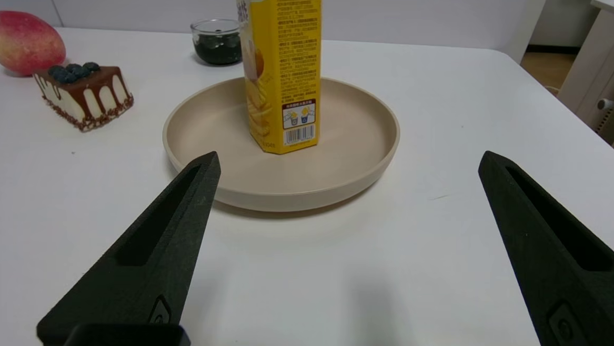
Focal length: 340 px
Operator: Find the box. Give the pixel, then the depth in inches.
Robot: 282,75, 11.1 inches
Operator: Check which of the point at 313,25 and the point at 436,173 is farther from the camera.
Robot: the point at 436,173
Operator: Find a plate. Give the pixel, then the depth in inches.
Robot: 348,158, 12.8 inches
